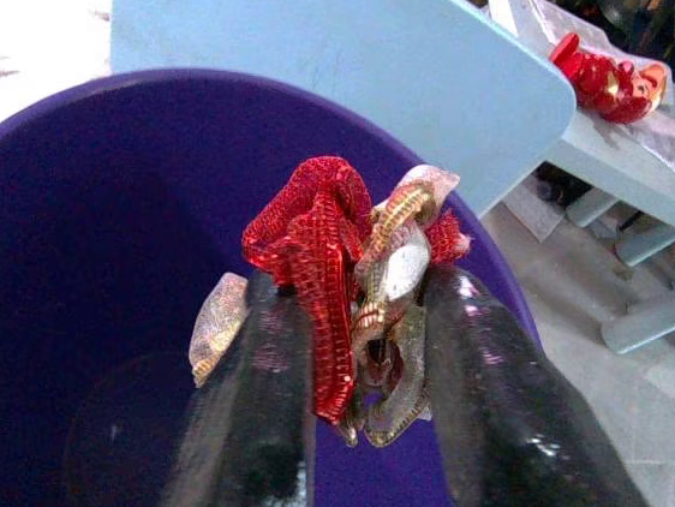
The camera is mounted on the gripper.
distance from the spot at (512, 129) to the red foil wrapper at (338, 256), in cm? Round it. 35 cm
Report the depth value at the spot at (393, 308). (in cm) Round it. 9 cm
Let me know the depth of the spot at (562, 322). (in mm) 1171 mm
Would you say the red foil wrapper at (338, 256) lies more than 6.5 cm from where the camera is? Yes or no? yes
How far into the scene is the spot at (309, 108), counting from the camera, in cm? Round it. 28 cm
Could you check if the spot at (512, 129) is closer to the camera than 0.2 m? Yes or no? no
